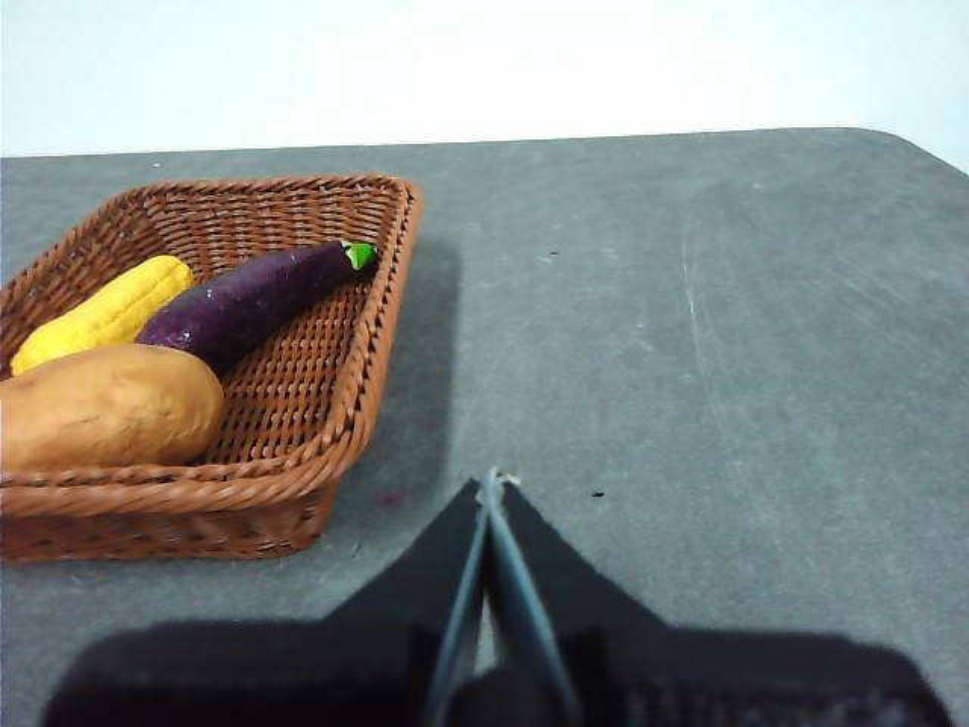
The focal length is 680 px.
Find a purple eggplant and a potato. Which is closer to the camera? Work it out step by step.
Purple eggplant: pixel (227, 314), depth ≈ 33.6 cm
Potato: pixel (112, 405), depth ≈ 25.0 cm
Depths: 25.0 < 33.6
Closer to the camera: potato
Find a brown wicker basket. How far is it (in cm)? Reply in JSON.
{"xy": [305, 394], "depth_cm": 33.8}
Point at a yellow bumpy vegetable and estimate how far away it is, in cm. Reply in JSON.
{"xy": [112, 317], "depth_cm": 32.3}
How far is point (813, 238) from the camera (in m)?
0.500
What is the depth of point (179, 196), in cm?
43.4
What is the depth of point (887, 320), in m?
0.404
